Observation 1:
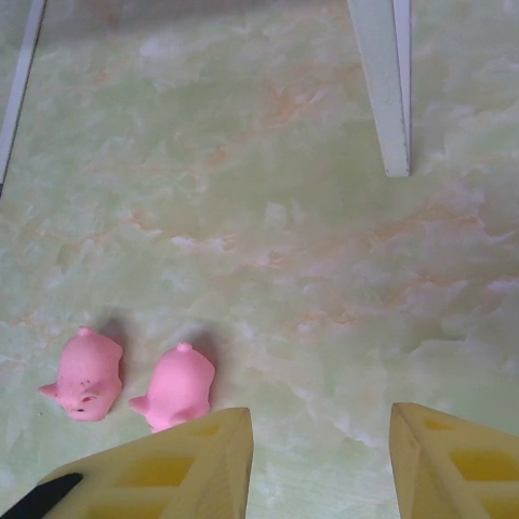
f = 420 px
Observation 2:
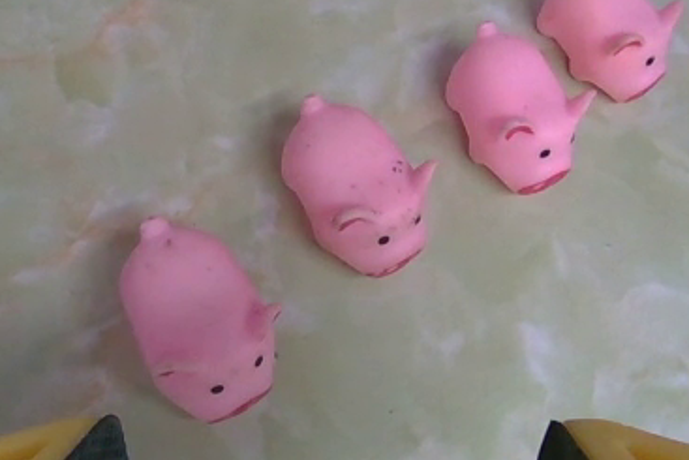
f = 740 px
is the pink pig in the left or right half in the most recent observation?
left
